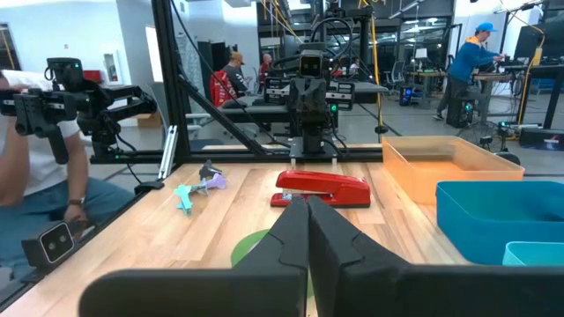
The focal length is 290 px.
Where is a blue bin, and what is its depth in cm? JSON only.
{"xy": [490, 221], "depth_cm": 33.7}
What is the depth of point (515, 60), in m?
3.58
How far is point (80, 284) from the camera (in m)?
0.35
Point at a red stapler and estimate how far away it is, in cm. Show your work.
Position in the image: (345, 189)
Edge pixels: (288, 188), (369, 189)
Apparent size = √((369 − 288)² + (189 − 188)²) = 81 px
True size ≈ 14.6 cm
Depth = focal length × true size / apparent size = 290 × 14.6 / 81 = 52.3 cm
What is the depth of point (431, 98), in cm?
522.5
